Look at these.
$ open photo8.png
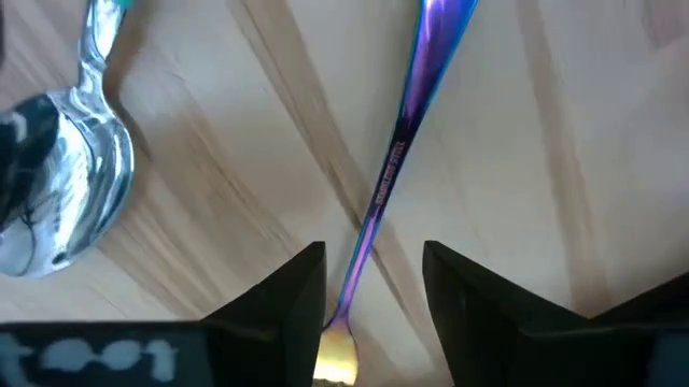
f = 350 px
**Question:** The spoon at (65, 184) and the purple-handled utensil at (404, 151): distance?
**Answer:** ~106 mm

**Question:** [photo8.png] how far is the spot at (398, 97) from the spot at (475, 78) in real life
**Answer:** ~27 mm

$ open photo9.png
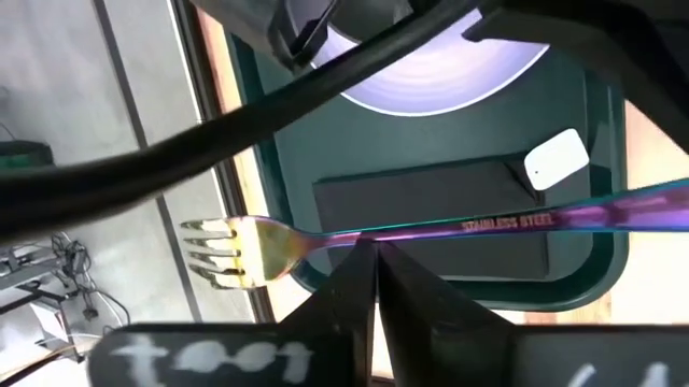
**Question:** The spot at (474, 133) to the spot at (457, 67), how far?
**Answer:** ~63 mm

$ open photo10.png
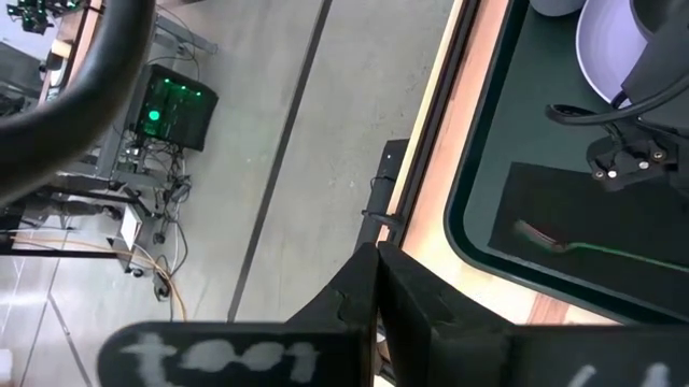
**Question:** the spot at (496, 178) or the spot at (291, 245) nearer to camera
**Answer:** The spot at (496, 178)

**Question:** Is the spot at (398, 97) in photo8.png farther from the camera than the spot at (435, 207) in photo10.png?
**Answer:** No

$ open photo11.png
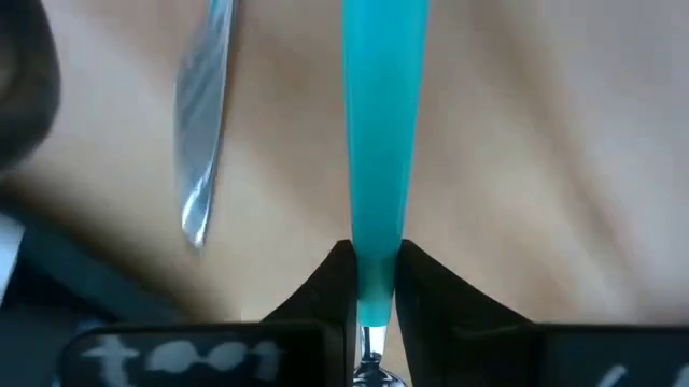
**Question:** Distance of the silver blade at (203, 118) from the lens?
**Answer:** ~132 mm

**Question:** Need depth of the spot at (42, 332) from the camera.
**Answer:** ~202 mm

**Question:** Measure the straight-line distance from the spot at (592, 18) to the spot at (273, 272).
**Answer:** ~162 mm

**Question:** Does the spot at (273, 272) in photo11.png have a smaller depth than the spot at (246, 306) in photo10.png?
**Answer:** Yes

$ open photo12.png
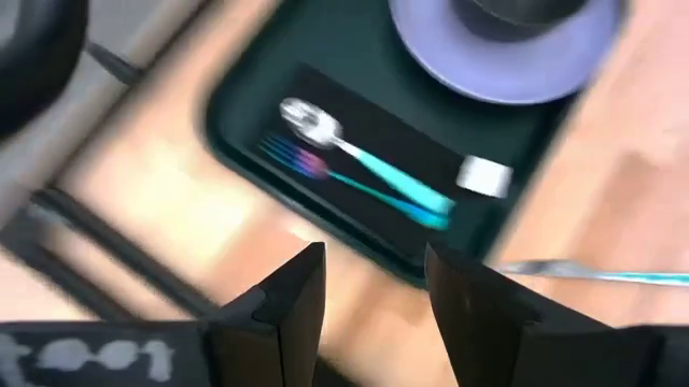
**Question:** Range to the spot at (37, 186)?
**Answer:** ~371 mm

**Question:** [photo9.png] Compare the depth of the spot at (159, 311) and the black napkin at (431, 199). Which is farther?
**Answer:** The spot at (159, 311)

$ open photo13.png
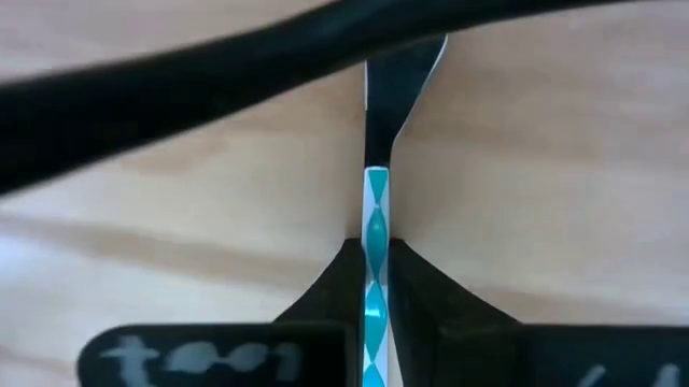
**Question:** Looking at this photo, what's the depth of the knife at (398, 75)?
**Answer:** ~87 mm

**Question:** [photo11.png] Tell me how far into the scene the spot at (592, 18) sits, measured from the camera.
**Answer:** ~105 mm

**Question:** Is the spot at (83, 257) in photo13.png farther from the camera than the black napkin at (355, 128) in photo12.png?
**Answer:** No

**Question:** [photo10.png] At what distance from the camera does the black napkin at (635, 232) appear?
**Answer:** ~366 mm

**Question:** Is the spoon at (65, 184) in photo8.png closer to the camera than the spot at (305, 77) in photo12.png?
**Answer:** Yes

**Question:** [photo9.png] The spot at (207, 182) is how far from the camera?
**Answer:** ~1676 mm

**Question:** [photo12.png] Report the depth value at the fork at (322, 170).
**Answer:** ~385 mm

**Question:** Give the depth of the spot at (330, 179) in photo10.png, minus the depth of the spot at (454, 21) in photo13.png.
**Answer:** 1708 mm

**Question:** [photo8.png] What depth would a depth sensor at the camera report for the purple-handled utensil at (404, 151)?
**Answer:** ~121 mm

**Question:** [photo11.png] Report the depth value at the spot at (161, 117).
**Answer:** ~133 mm

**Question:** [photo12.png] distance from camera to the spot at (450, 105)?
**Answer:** ~405 mm

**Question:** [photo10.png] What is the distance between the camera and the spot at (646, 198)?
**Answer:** ~365 mm

